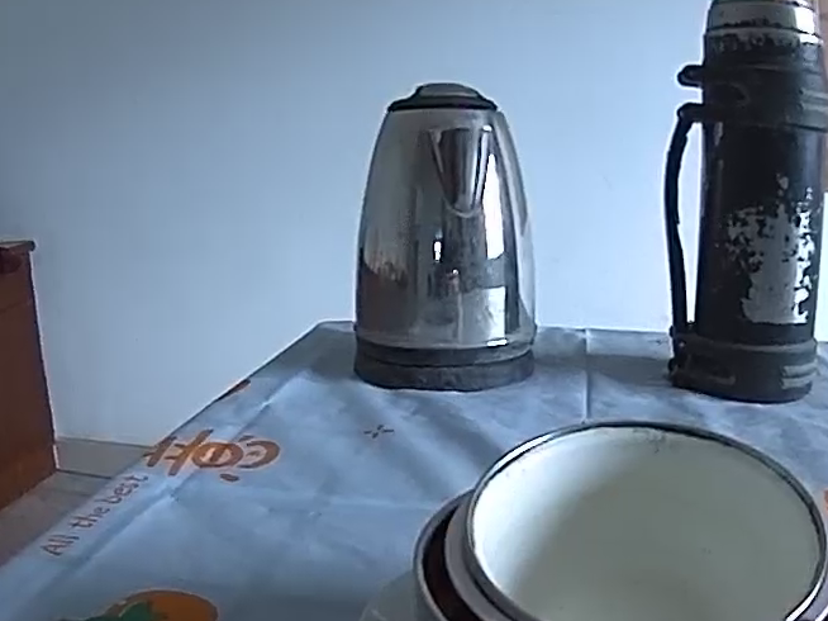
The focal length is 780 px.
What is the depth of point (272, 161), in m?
1.984
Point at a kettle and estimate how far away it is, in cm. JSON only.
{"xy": [442, 251], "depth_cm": 61.9}
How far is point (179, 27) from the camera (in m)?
1.910
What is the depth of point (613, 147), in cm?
178.7
